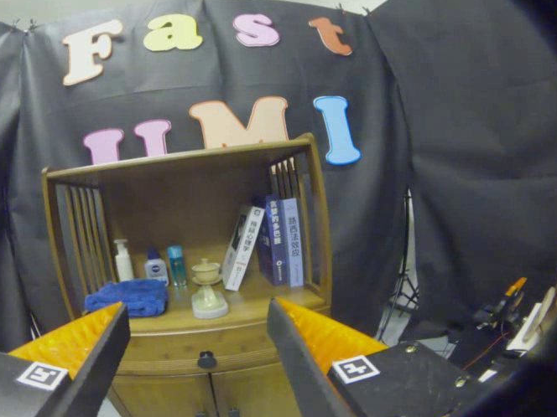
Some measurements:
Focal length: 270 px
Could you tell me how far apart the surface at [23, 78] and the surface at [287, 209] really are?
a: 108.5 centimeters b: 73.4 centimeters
a
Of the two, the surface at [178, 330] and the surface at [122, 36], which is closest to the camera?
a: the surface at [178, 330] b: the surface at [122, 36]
a
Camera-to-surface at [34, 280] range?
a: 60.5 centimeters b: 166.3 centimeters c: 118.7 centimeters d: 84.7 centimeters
a
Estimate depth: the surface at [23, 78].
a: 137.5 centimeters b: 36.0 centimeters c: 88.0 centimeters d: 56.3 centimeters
d
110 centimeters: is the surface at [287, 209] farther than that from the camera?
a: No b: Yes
a
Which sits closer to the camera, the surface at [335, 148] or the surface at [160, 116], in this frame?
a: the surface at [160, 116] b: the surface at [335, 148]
a
